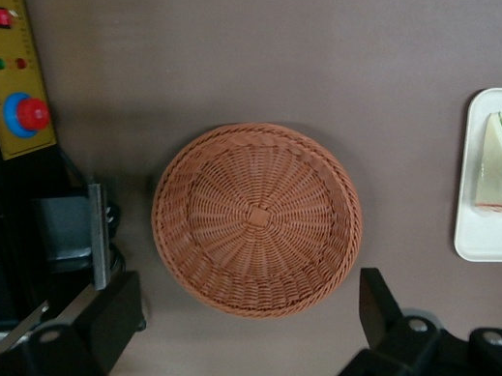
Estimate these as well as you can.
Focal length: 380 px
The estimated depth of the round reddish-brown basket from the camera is 56.0 centimeters.
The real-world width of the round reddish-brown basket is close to 29.0 centimeters.
